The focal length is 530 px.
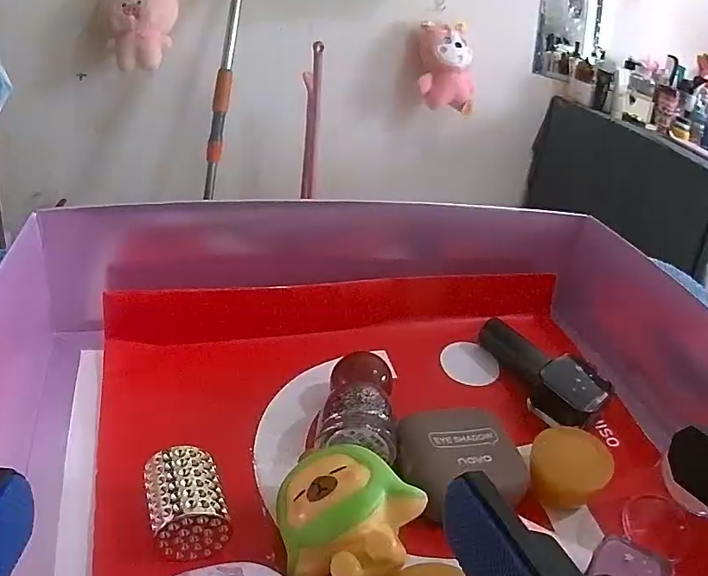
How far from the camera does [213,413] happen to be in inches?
7.79

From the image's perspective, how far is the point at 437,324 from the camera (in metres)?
0.28

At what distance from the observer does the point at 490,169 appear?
145.6 centimetres

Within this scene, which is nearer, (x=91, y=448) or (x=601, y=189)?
(x=91, y=448)

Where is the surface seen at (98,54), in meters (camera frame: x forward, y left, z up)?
(0.981, 0.525, 0.526)

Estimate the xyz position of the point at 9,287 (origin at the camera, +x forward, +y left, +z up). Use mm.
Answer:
(159, 120, 2)

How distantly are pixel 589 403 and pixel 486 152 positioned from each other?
1.31 m

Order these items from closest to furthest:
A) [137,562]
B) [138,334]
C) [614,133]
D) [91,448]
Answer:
[137,562] → [91,448] → [138,334] → [614,133]

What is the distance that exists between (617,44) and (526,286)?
5.082 feet

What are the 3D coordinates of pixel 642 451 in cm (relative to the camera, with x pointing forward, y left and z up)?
(21.7, -14.1, -7.1)

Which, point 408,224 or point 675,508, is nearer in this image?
point 675,508

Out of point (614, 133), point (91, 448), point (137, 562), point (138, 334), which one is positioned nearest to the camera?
point (137, 562)

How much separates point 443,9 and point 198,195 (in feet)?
2.54

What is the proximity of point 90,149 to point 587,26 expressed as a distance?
1.42 m

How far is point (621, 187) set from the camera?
3.919 ft

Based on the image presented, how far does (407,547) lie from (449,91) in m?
1.23

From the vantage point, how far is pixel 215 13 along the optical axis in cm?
102.8

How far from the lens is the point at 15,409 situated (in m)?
0.15

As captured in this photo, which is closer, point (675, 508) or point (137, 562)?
point (137, 562)

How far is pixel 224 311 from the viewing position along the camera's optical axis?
0.23 meters

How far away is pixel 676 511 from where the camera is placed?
0.613 ft

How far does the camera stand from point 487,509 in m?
0.10

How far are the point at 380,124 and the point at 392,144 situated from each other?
62 millimetres
